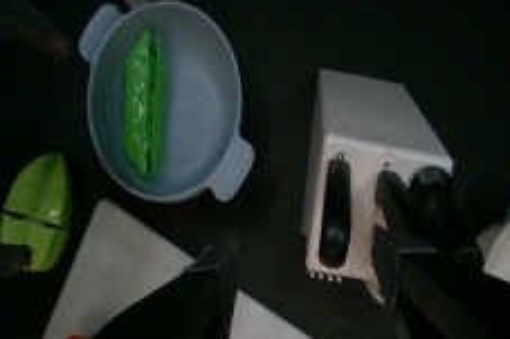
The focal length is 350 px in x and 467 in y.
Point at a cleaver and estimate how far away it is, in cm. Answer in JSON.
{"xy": [335, 212], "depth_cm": 15.4}
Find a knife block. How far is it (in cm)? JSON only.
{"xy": [374, 176], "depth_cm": 19.5}
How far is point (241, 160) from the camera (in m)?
0.276
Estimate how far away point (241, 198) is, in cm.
32.8
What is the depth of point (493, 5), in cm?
34.4
